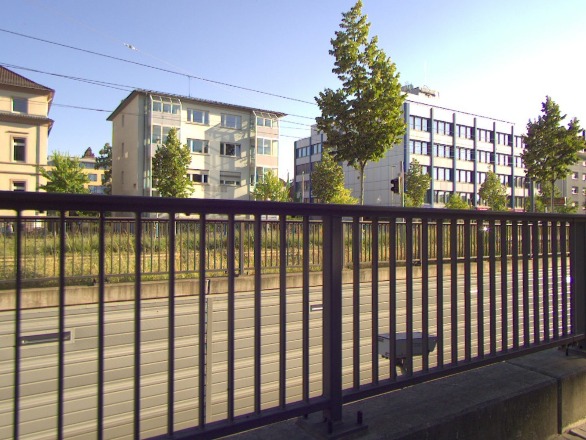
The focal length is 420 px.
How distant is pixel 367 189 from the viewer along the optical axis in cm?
6611

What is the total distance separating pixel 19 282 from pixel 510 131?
270ft

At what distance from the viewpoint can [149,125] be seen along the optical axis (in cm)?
3903

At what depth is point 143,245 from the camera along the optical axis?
17833mm

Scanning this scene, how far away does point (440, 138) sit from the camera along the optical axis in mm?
65206

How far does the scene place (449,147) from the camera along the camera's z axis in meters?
66.7

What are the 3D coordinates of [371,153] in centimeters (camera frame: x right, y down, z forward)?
(191, -157, 1066)

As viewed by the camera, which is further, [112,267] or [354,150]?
[354,150]

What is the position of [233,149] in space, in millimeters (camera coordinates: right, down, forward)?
(-6578, -7386, 45757)

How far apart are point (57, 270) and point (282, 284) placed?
3.94 meters

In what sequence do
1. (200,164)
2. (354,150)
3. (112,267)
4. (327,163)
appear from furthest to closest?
(200,164)
(327,163)
(354,150)
(112,267)

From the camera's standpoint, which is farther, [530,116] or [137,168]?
[137,168]

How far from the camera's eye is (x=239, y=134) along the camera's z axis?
4593 centimetres

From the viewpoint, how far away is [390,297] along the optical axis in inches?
382

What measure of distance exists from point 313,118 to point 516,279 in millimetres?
9117

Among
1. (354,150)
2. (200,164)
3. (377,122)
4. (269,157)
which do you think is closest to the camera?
(377,122)

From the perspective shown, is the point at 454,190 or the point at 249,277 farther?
the point at 454,190

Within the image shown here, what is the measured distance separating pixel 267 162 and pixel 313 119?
116 feet

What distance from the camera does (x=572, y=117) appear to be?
54.5 feet

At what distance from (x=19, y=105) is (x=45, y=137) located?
6.41 metres

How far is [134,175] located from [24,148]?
31.4 feet

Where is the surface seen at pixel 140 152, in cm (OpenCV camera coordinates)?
(-1479, -631, 3985)

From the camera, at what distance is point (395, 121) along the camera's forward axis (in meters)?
10.3
